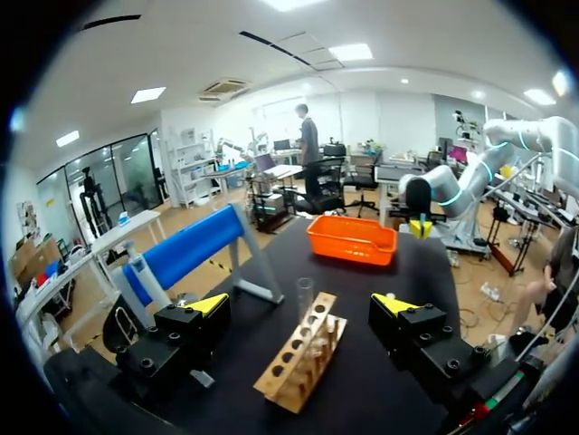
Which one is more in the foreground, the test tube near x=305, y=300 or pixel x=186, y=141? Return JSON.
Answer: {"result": "test tube near x=305, y=300"}
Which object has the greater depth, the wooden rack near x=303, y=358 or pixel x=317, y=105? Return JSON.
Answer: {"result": "pixel x=317, y=105"}
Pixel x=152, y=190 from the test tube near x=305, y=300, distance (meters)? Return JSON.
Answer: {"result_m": 6.00}
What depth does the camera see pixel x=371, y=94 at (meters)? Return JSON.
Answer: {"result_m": 3.85}
